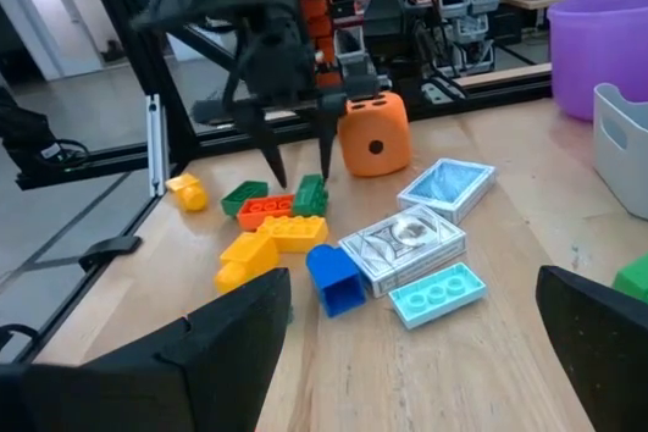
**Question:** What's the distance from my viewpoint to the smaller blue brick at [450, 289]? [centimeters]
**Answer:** 28.7 cm

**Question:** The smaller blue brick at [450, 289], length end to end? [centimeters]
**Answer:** 6.6 cm

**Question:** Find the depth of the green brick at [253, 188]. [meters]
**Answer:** 0.450 m

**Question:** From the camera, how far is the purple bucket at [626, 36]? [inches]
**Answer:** 16.7 in

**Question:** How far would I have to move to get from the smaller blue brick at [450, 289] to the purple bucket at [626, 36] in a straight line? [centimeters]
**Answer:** 35.6 cm

